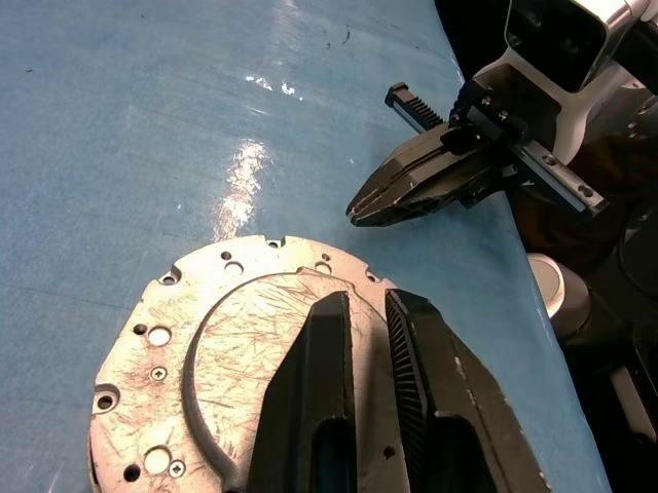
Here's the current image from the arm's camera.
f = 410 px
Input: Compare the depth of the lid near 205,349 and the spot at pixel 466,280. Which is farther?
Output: the spot at pixel 466,280
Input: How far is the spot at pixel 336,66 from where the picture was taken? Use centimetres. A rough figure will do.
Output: about 27 centimetres
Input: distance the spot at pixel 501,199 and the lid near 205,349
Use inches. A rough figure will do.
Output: about 9 inches
